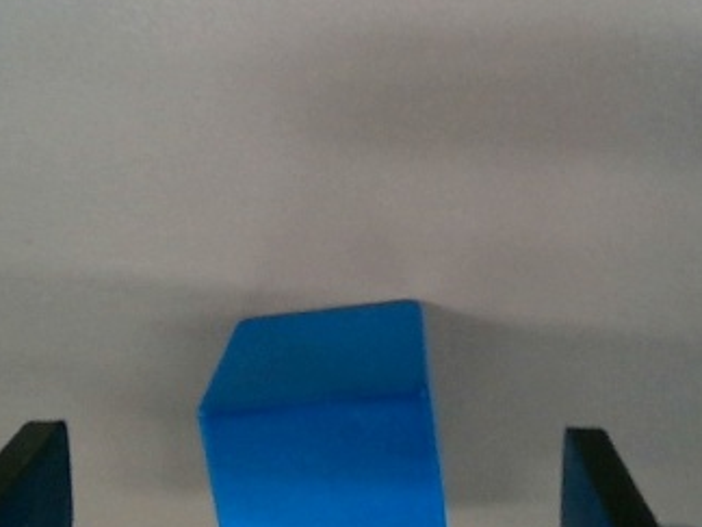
Tell the distance of the fingers tips to the small matte blue cube seen at (328, 454). I need it in millimetres. No need to be exact.
about 14 mm

